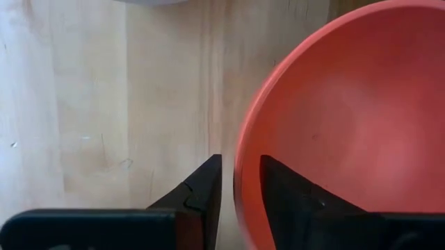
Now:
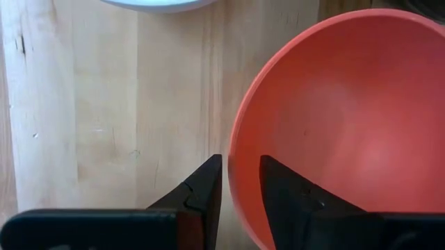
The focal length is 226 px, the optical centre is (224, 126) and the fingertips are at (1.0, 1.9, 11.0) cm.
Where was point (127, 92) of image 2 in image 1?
[116, 95]
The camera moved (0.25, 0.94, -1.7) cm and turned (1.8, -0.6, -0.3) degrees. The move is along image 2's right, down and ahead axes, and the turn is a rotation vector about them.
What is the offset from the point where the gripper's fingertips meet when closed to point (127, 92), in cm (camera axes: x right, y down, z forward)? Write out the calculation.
Same point in image 1: (116, 95)
Lens distortion: small
With the camera's turn undone = (116, 95) rotated by (-1.8, 0.6, 0.3) degrees = (119, 102)
Disparity in y = 102 - 92 = 10 px
Pixels from centre = 102 - 126 = -24 px
Depth = (focal length * move down - pixels from centre * move ahead) / disparity = (226 * 0.94 - (-24) * (-1.7)) / 10 = (212.44 - 40.8) / 10 = 171.64 / 10 = 17.2 cm
Right of the camera = (x - centre x) * depth / focal length = (127 - 224) * 17.2 / 226 = -7.4 cm
Down from the camera = (y - centre y) * depth / focal length = (92 - 126) * 17.2 / 226 = -2.6 cm
Offset = (right, down, depth) - fingertips = (-7.4, -2.6, 17.2) - (1.0, 1.9, 11.0) = (-8.4, -4.5, 6.2) cm
Would the fingertips close on that exact spot? no
